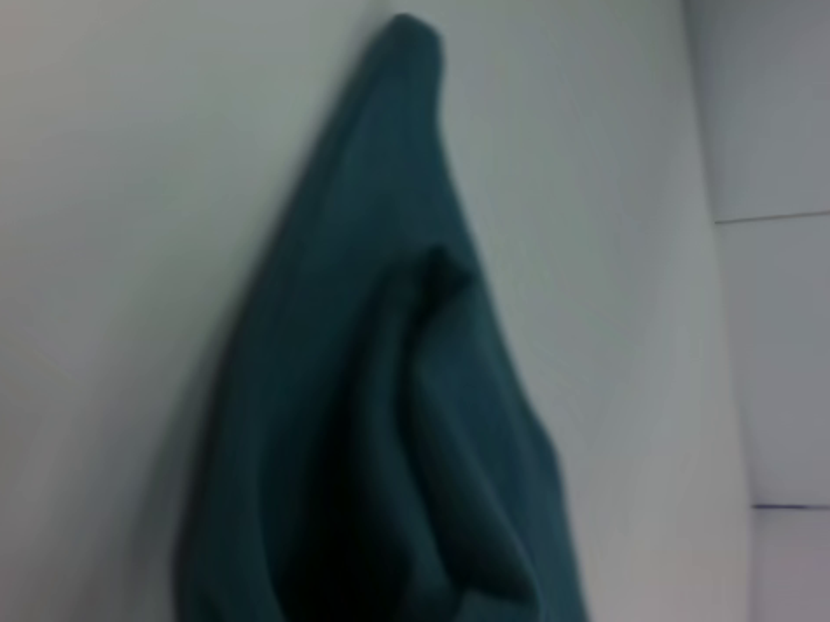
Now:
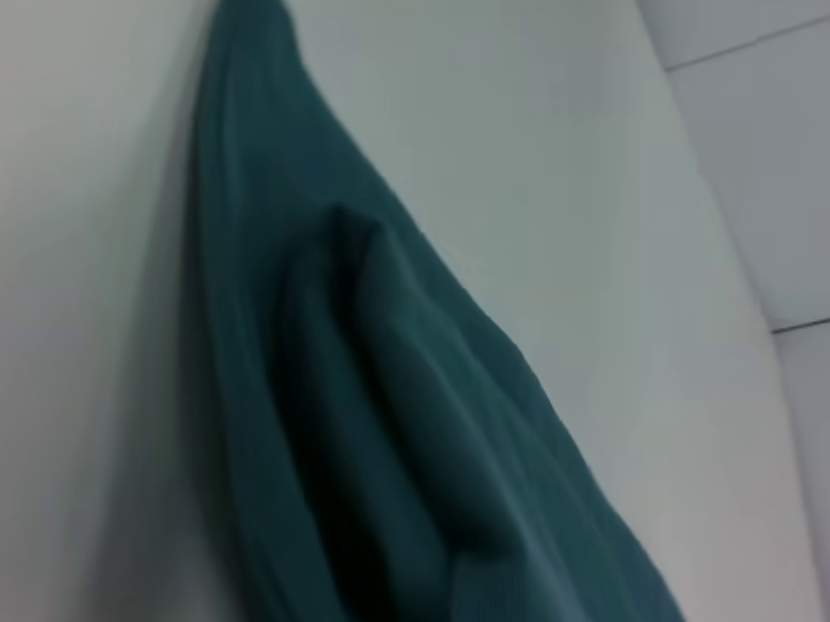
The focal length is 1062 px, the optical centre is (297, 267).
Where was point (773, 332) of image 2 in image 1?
[754, 506]
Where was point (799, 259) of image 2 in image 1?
[796, 438]
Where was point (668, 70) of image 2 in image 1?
[716, 223]
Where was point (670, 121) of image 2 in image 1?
[706, 272]
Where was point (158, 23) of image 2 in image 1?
[322, 38]
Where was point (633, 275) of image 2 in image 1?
[653, 411]
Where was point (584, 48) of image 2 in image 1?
[652, 178]
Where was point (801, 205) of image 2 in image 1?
[811, 385]
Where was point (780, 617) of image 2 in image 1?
out of view
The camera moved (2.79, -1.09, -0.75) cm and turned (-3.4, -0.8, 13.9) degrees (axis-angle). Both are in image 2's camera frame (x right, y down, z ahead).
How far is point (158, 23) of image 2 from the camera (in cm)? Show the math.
In image 1: (322, 38)
Lens distortion: small
Without the rotation = (322, 38) rotated by (3.4, 0.8, -13.9) degrees = (273, -29)
Disparity in x = 273 - 158 = 115 px
Pixels from centre = 273 - 297 = -24 px
Depth = (focal length × move right - pixels from centre × move ahead) / disparity = (1062 × 2.79 - (-24) × (-0.75)) / 115 = (2962.98 - 18) / 115 = 2944.98 / 115 = 25.6 cm
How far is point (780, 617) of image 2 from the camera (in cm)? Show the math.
In image 1: out of view, so can't triangulate
Estimated depth ≈ 77.6 cm
